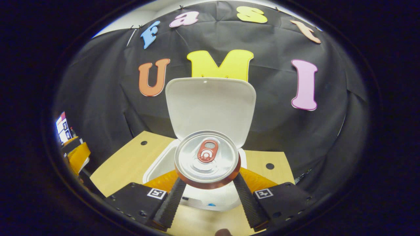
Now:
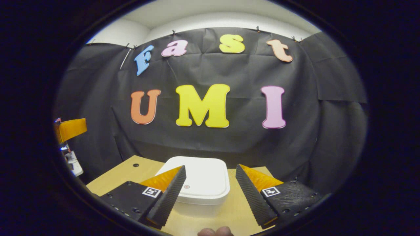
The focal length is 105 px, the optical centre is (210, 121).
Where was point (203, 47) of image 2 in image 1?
[218, 15]
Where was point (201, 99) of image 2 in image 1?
[218, 65]
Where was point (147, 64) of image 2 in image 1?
[154, 37]
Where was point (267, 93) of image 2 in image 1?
[299, 67]
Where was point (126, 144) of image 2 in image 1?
[136, 119]
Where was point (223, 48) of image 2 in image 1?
[242, 16]
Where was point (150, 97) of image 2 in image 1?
[159, 67]
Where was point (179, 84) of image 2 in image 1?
[191, 50]
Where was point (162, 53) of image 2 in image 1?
[170, 25]
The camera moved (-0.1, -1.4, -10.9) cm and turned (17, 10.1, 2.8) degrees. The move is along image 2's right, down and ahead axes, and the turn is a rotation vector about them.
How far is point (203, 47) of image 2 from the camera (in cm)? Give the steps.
Same point in image 1: (218, 15)
Lens distortion: too large to triangulate
Estimated depth ≈ 59.4 cm
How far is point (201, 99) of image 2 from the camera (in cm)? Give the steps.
Same point in image 1: (218, 65)
Lens distortion: too large to triangulate
Estimated depth ≈ 62.7 cm
